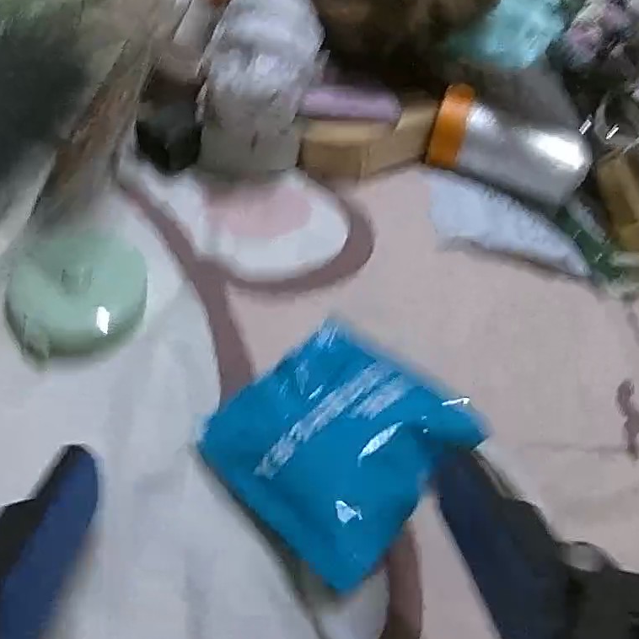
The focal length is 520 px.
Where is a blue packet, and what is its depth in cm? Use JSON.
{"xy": [331, 448], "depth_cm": 12.7}
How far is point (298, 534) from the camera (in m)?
0.123
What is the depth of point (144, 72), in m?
0.211
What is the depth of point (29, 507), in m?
0.086
